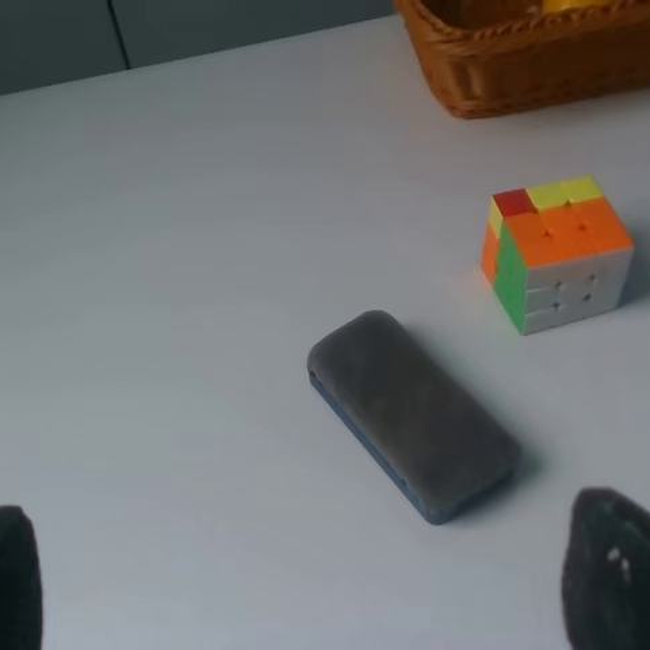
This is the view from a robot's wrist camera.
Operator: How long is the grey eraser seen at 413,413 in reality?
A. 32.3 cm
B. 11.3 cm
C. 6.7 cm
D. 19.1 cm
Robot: B. 11.3 cm
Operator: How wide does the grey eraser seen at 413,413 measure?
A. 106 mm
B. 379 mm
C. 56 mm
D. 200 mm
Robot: C. 56 mm
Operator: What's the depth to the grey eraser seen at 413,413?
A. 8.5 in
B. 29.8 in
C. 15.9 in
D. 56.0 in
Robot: C. 15.9 in
